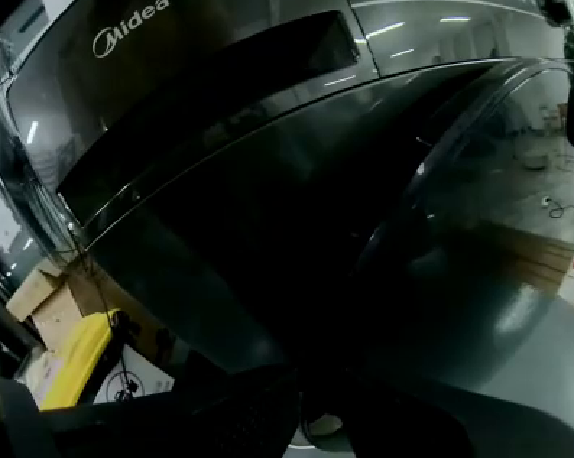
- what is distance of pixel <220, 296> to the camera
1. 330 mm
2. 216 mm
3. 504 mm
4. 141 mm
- 4.
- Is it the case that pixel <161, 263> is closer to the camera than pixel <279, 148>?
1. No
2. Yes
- 1.
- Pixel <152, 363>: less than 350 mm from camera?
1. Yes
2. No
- 2.
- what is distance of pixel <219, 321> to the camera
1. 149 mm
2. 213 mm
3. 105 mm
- 1.
